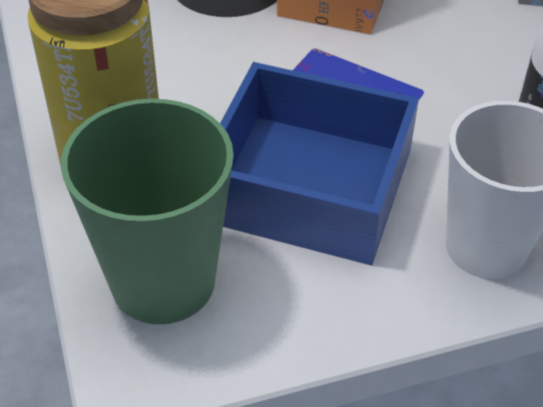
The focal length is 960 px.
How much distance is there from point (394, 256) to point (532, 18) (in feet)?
0.823

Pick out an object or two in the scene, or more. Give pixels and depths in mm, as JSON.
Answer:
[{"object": "tray", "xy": [317, 156], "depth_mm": 590}]

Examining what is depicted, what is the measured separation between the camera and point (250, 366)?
0.493 meters

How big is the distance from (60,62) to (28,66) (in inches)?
6.54

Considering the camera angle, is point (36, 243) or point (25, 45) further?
point (36, 243)

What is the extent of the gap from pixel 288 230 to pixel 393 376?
0.100 metres

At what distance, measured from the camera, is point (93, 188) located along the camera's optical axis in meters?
0.488

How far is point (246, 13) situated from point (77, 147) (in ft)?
0.852

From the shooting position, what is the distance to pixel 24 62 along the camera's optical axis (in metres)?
0.653

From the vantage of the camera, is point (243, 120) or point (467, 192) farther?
point (243, 120)

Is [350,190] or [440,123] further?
[440,123]

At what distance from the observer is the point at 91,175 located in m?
0.483

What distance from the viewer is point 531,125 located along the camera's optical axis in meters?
0.509

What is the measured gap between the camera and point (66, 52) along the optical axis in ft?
1.603

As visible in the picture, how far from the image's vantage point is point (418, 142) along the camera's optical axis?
1.980 feet

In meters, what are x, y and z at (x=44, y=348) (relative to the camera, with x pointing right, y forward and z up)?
(-0.297, 1.249, -0.189)

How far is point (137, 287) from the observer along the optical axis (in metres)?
0.479

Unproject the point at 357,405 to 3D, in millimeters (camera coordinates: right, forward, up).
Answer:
(108, 1195, -253)
